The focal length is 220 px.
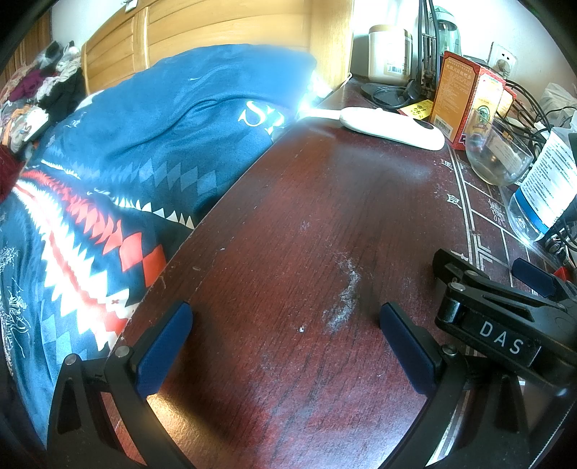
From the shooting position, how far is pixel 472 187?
6.86 inches

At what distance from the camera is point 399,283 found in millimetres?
121

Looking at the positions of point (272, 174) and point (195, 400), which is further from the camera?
point (272, 174)

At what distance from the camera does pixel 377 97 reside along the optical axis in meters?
0.272

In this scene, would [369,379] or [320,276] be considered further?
[320,276]

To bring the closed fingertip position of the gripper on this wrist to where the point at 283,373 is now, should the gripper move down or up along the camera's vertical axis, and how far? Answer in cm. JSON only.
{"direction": "down", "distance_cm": 3.0}

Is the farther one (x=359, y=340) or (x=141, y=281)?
(x=141, y=281)

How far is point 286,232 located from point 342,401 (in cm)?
10.5

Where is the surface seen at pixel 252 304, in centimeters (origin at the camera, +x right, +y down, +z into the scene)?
(-1.9, 3.5, 11.5)

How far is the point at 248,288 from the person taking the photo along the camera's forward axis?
12.1 centimetres

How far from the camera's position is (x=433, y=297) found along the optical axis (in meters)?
0.115

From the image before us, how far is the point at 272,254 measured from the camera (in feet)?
0.439

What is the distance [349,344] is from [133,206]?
0.273m

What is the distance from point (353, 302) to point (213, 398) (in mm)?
91

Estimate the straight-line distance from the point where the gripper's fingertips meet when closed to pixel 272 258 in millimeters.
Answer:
25

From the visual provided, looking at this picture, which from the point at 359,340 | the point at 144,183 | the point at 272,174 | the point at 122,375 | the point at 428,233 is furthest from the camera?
the point at 144,183

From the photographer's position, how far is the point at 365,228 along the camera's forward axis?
144mm

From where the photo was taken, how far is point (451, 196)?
16.5 cm

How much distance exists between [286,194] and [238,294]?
0.082 m

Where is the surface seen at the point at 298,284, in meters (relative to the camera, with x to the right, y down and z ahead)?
(0.007, 0.025, 0.122)

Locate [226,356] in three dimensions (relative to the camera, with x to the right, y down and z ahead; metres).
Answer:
(-0.030, 0.059, 0.099)

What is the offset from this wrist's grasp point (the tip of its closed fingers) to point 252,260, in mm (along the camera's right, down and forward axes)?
(-20, -22, 0)

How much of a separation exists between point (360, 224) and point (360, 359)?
88 millimetres

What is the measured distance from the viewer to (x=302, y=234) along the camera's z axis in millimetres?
142

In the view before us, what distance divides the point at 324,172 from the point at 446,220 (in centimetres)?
11.2

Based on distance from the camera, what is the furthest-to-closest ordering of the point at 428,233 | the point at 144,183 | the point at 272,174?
the point at 144,183
the point at 272,174
the point at 428,233

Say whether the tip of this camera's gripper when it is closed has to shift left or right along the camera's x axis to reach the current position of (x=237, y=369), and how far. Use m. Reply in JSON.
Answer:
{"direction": "left", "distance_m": 0.024}
